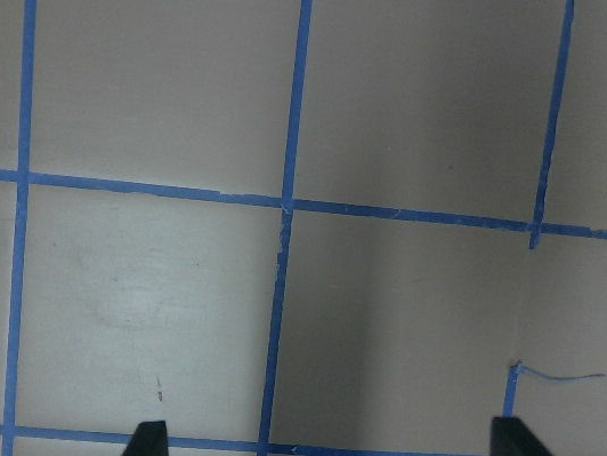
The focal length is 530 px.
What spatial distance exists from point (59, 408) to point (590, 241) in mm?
535

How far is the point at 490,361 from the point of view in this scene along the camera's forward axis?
1.729ft

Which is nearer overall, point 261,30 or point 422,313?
point 261,30

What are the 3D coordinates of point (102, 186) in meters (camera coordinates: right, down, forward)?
(-0.183, -0.037, 0.475)

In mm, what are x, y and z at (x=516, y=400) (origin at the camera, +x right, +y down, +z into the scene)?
(213, 173, 533)

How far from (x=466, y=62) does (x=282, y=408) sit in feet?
1.213

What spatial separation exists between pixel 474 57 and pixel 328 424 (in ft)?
1.229

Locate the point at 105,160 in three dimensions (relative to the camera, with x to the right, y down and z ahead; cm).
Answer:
(-17.9, -6.1, 47.3)

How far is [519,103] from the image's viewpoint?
507 millimetres

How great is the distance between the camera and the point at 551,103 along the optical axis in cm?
51.0

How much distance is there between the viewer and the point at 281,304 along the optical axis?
501 millimetres

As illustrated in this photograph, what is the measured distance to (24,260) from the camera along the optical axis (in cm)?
47.4

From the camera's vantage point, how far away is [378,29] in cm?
48.7

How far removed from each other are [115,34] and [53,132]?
0.336 feet

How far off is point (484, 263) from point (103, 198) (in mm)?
364

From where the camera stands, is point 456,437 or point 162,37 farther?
point 456,437

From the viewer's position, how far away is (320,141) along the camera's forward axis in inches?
19.33

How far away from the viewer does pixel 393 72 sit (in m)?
0.492

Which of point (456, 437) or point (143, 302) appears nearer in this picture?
point (143, 302)

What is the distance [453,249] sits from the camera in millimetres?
513

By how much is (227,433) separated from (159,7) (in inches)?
15.71
